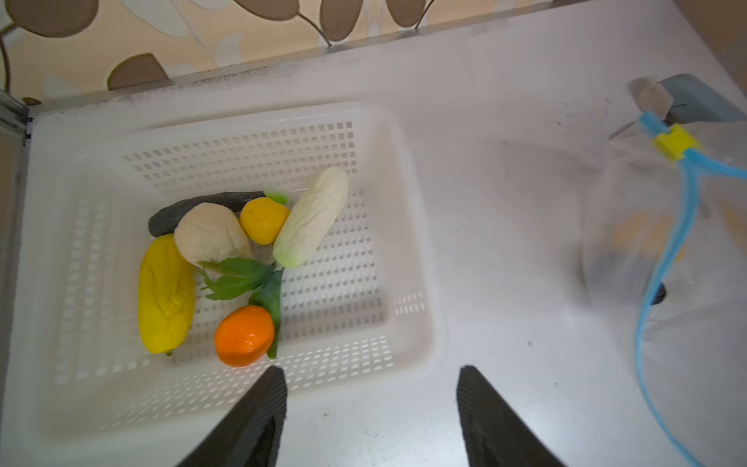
Prompt: If you counted objects on each side of the photo's vertical midline, which side's count, right or left, would include the yellow corn cob?
A: right
B: left
Response: B

Prompt: If a vertical line is drawn on the image halfway between the pale cucumber and the yellow corn cob, is the yellow corn cob to its left or right?
A: right
B: left
Response: B

